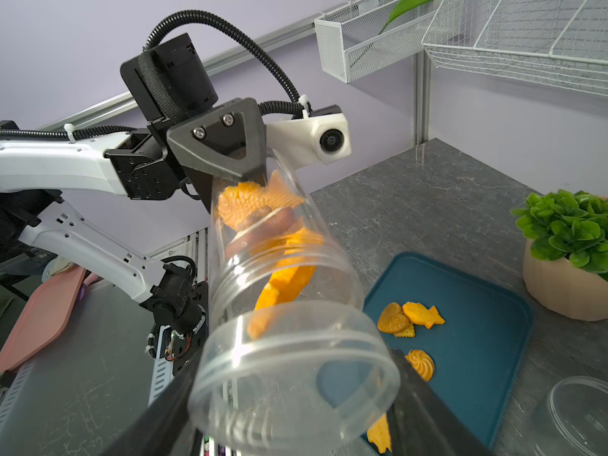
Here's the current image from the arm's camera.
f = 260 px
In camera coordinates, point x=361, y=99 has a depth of 70 cm.
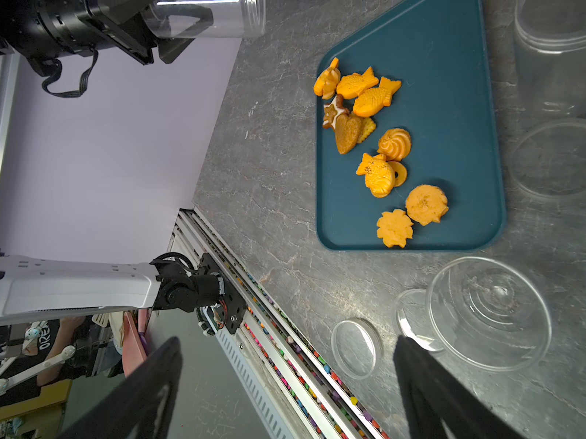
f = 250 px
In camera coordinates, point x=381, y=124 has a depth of 34 cm.
